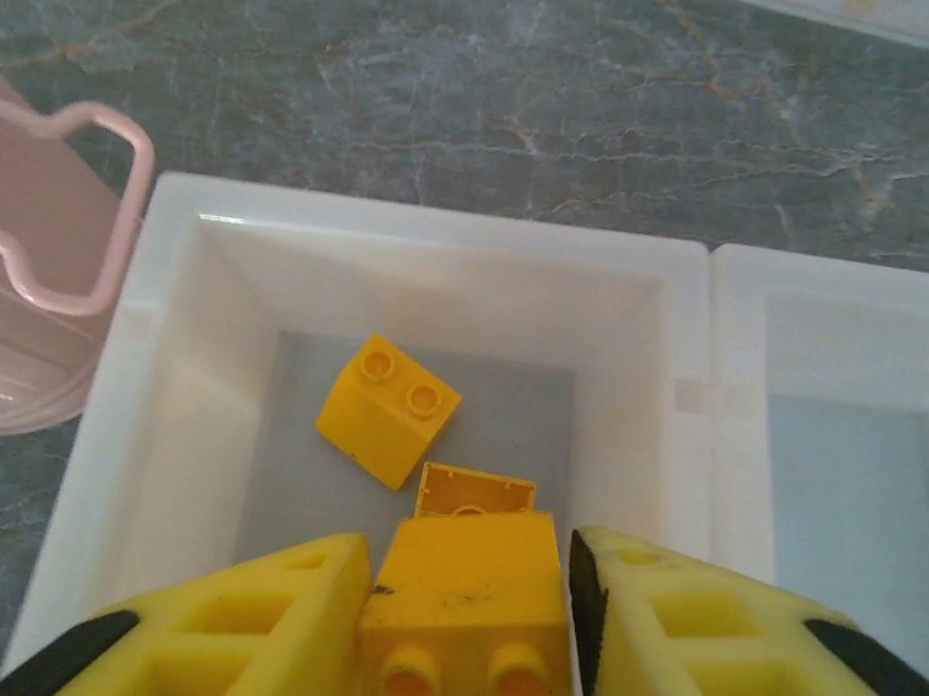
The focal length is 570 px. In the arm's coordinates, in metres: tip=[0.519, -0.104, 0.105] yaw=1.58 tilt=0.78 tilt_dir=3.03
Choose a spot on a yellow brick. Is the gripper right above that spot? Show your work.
Yellow brick: at (460, 609)
Spot straight below the gripper: (464, 560)
Offset right in the image ≈ -0.002 m
Offset up in the image ≈ -0.006 m
Image right, in the arm's axes = (cos(yaw), sin(yaw)) = (cos(1.58), sin(1.58)) = (-0.009, 1.000)
Image up, in the arm's axes = (-sin(yaw), cos(yaw)) = (-1.000, -0.009)
Move = offset right · image right + offset up · image up = -0.002 · (-0.009, 1.000) + (-0.006) · (-1.000, -0.009) = (0.006, -0.002) m
Goal = tip + move = (0.519, -0.104) + (0.006, -0.002) = (0.525, -0.106) m
Distance to move = √(0.006² + (-0.002)²) = 0.006 m
Lined up (within 0.02 m)? 0.006 < 0.02, so yes
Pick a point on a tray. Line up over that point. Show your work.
Tray: at (169, 312)
Spot straight below the gripper: (464, 560)
Offset right in the image ≈ -0.059 m
Offset up in the image ≈ 0.047 m
Image right, in the arm's axes = (cos(yaw), sin(yaw)) = (cos(1.58), sin(1.58)) = (-0.009, 1.000)
Image up, in the arm's axes = (-sin(yaw), cos(yaw)) = (-1.000, -0.009)
Move = offset right · image right + offset up · image up = -0.059 · (-0.009, 1.000) + 0.047 · (-1.000, -0.009) = (-0.046, -0.059) m
Goal = tip + move = (0.519, -0.104) + (-0.046, -0.059) = (0.473, -0.163) m
Distance to move = √((-0.046)² + (-0.059)²) = 0.075 m
Lined up already (within 0.02 m)? 0.075 ≥ 0.02, so no
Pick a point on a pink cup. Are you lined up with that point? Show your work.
Pink cup: at (60, 276)
Spot straight below the gripper: (464, 560)
Offset right in the image ≈ -0.096 m
Offset up in the image ≈ 0.065 m
Image right, in the arm's axes = (cos(yaw), sin(yaw)) = (cos(1.58), sin(1.58)) = (-0.009, 1.000)
Image up, in the arm's axes = (-sin(yaw), cos(yaw)) = (-1.000, -0.009)
Move = offset right · image right + offset up · image up = -0.096 · (-0.009, 1.000) + 0.065 · (-1.000, -0.009) = (-0.064, -0.097) m
Goal = tip + move = (0.519, -0.104) + (-0.064, -0.097) = (0.455, -0.201) m
Distance to move = √((-0.064)² + (-0.097)²) = 0.116 m
Lined up (within 0.02 m)? 0.116 ≥ 0.02, so no
